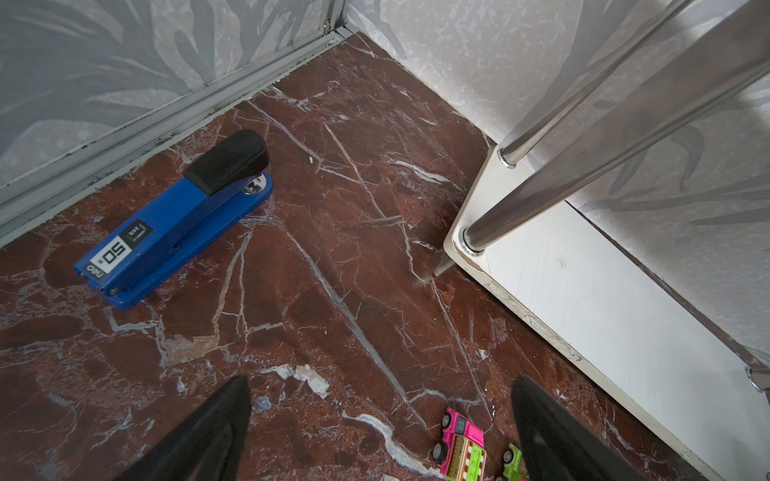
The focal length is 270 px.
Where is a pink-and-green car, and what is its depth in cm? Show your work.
Pixel: (458, 453)
Edges: (438, 442), (484, 450)
Apparent size = √((484 - 438)² + (450 - 442)²) = 47 px
Real size ≈ 3.8 cm
Depth = focal length · real size / apparent size = 270 · 3.8 / 47 = 21.8 cm
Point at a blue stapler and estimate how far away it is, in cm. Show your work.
Pixel: (223, 186)
Edges: (160, 194), (204, 247)
Apparent size = √((204 - 160)² + (247 - 194)²) = 69 px
Real size ≈ 5.0 cm
Depth = focal length · real size / apparent size = 270 · 5.0 / 69 = 19.6 cm
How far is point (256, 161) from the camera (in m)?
0.22
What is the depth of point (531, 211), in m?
0.20
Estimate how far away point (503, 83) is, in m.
0.47
